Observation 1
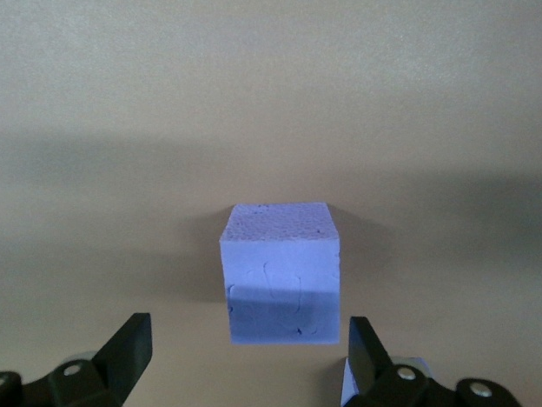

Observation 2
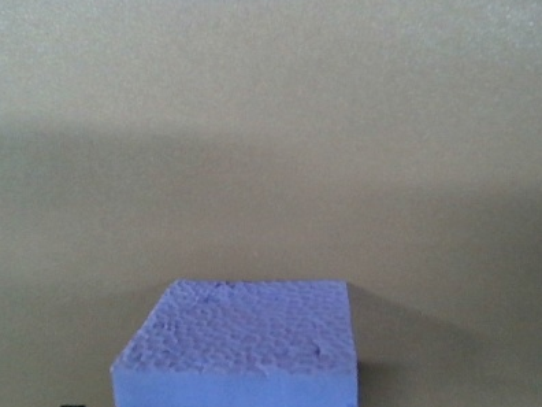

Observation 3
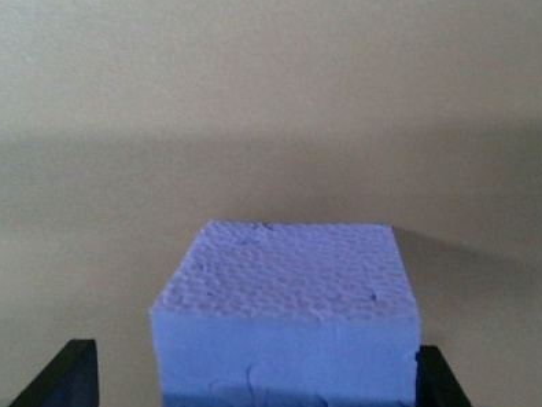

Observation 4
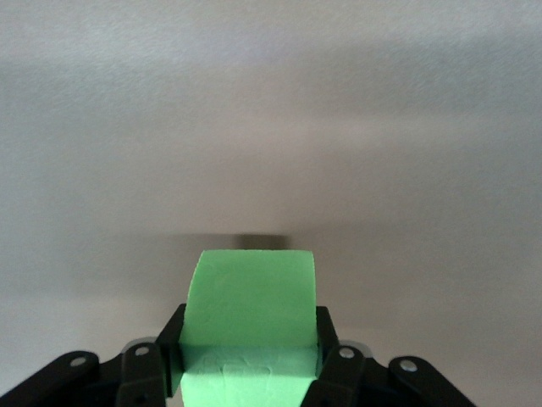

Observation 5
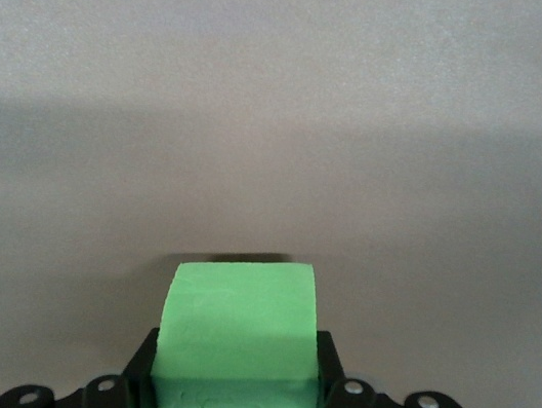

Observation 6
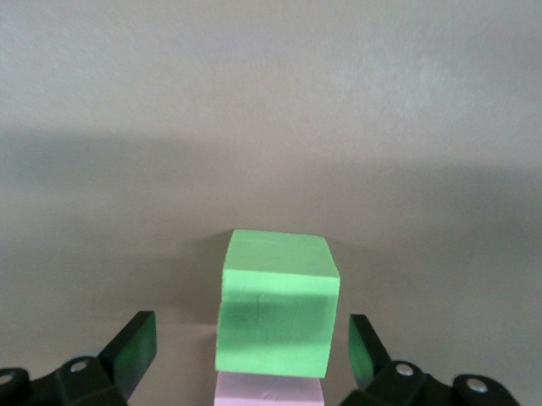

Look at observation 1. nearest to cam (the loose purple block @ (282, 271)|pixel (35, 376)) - the loose purple block @ (282, 271)
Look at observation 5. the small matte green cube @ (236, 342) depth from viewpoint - 12.9 cm
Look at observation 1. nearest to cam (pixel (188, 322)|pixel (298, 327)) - pixel (298, 327)
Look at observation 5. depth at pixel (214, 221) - 18.5 cm
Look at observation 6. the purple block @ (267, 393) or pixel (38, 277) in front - the purple block @ (267, 393)
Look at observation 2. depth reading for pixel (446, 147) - 16.2 cm
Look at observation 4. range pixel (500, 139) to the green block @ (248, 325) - 15.8 cm
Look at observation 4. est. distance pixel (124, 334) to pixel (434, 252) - 22.1 cm
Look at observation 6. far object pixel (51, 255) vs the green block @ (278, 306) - pixel (51, 255)
